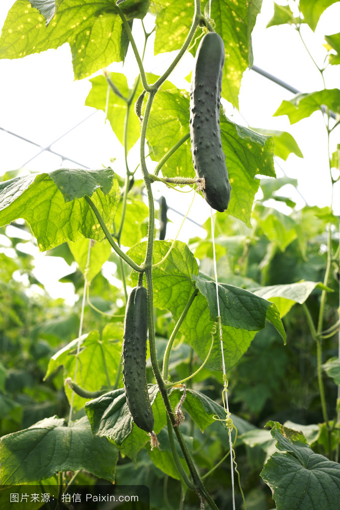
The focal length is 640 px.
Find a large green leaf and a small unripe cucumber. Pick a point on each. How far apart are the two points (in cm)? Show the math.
Large green leaf: at (198, 314), depth ≈ 83.1 cm
Small unripe cucumber: at (208, 120), depth ≈ 64.2 cm
Offset across the image ≈ 21.2 cm
Depth offset = 83.1 − 64.2 = 18.9 cm
Total distance = √(offset across the image² + depth offset²) = √(21.2² + 18.9²) = 28.4 cm
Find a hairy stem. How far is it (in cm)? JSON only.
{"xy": [175, 333], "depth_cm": 75.8}
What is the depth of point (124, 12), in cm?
80.3
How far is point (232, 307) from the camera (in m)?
0.735
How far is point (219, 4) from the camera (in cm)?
84.0
